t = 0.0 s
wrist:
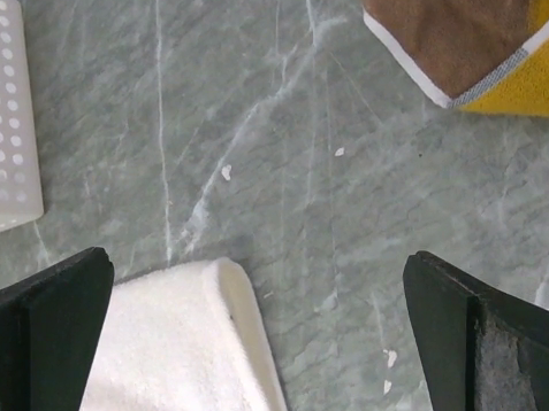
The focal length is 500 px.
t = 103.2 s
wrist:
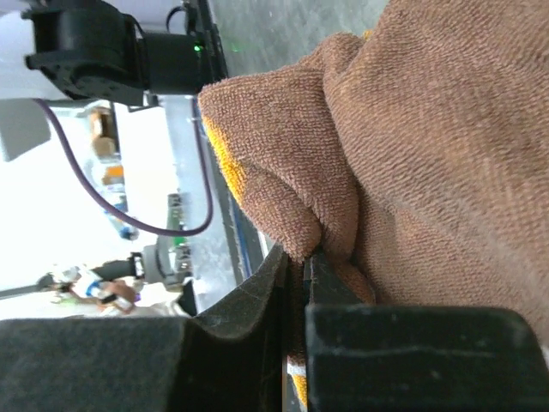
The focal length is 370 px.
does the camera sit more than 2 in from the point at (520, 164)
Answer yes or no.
Yes

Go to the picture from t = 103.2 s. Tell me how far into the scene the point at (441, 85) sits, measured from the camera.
About 3.6 in

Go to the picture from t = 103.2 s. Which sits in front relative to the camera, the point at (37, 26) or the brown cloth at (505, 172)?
The brown cloth at (505, 172)

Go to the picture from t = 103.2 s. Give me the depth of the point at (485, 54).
About 3.3 in

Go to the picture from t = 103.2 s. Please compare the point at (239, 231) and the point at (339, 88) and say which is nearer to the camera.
The point at (339, 88)

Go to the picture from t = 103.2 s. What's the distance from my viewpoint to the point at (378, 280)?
About 5.1 in

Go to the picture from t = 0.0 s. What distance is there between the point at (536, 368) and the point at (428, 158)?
About 7.8 in

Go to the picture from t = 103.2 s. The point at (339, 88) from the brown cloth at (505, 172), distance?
About 2.2 in

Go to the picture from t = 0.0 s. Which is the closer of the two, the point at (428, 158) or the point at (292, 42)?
The point at (428, 158)

